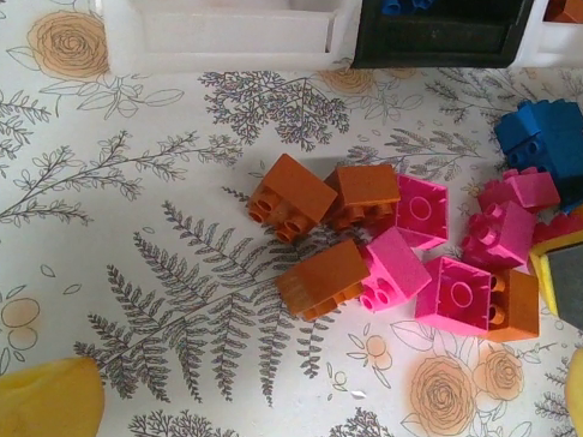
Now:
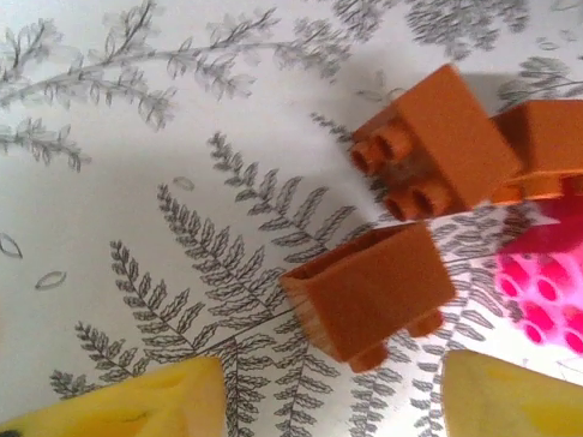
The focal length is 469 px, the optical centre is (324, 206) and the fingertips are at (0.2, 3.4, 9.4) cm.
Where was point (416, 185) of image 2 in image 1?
[287, 220]
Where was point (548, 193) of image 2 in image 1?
[355, 216]
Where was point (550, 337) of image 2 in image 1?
[374, 301]
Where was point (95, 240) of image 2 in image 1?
[97, 265]
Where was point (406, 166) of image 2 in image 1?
[280, 212]
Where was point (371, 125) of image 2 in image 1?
[256, 189]
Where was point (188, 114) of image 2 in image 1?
[149, 191]
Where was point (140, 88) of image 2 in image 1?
[120, 179]
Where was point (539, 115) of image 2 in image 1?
[343, 174]
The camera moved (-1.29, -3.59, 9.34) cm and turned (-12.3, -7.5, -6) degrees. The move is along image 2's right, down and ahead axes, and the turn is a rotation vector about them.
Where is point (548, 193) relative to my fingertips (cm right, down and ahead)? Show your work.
In image 1: (355, 216)
Lens distortion: small
Without the rotation = (355, 216) rotated by (12.3, 7.5, 6) degrees = (423, 120)
Shift in x = 423 - 548 = -125 px
Pixels from centre = 423 - 324 = 99 px
Depth = (focal length · move right - pixels from centre · move ahead) / shift = (469 · (-1.29) - 99 · 9.34) / (-125) = (-605.01 - 924.66) / (-125) = -1529.67 / (-125) = 12.2 cm
Right of the camera = (x - centre x) · depth / focal length = (548 - 324) · 12.2 / 469 = 5.8 cm
Down from the camera = (y - centre y) · depth / focal length = (193 - 206) · 12.2 / 469 = -0.3 cm
Offset = (right, down, depth) - fingertips = (5.8, -0.3, 12.2) - (0.2, 3.4, 9.4) = (5.6, -3.7, 2.8) cm
Between the fingers? no
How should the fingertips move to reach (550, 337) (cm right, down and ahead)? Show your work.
In image 1: (374, 301)
Lens distortion: small
Without the rotation = (374, 301) rotated by (12.3, 7.5, 6) degrees = (431, 208)
Shift in y = 208 - 337 = -129 px
Pixels from centre = 208 - 206 = 2 px
Depth = (focal length · move down - pixels from centre · move ahead) / shift = (469 · (-3.59) - 2 · 9.34) / (-129) = (-1683.71 - 18.68) / (-129) = -1702.39 / (-129) = 13.2 cm
Right of the camera = (x - centre x) · depth / focal length = (550 - 324) · 13.2 / 469 = 6.4 cm
Down from the camera = (y - centre y) · depth / focal length = (337 - 206) · 13.2 / 469 = 3.7 cm
Offset = (right, down, depth) - fingertips = (6.4, 3.7, 13.2) - (0.2, 3.4, 9.4) = (6.2, 0.3, 3.8) cm
Between the fingers? no
